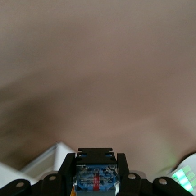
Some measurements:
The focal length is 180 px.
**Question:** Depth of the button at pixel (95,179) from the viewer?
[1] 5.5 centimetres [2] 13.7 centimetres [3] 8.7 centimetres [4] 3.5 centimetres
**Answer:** [2]

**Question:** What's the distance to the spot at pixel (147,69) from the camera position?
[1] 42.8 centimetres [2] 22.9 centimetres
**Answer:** [1]

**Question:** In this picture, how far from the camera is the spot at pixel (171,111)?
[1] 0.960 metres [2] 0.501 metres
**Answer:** [2]

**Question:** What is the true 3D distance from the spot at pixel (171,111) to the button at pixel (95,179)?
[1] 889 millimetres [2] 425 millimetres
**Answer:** [2]

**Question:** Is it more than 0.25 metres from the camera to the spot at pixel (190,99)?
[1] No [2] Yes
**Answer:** [2]

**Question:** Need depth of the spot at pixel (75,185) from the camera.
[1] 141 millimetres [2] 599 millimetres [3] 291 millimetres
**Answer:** [1]

